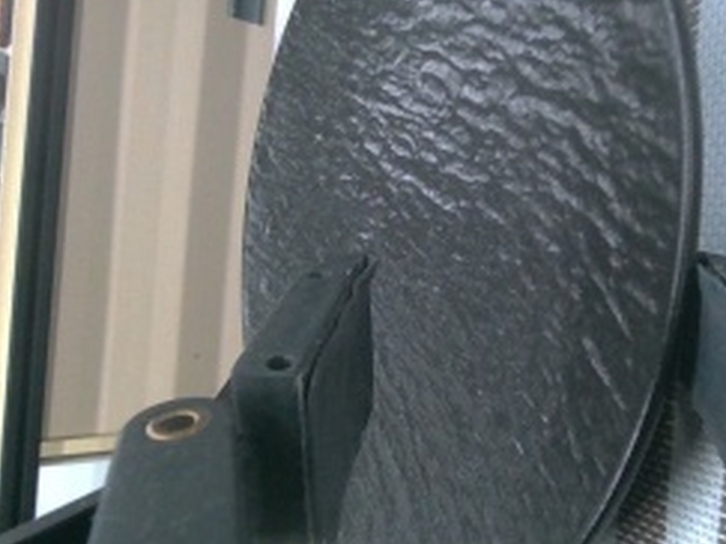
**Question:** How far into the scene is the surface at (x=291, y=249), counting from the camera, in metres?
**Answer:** 0.244 metres

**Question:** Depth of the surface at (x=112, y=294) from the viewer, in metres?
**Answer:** 1.187 metres

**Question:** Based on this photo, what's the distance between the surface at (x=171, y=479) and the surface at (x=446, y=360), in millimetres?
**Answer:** 108 millimetres

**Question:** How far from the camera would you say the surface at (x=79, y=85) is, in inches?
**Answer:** 45.4 inches

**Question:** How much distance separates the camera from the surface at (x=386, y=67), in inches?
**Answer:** 7.8 inches

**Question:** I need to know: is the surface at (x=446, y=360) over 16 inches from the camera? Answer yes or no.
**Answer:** no

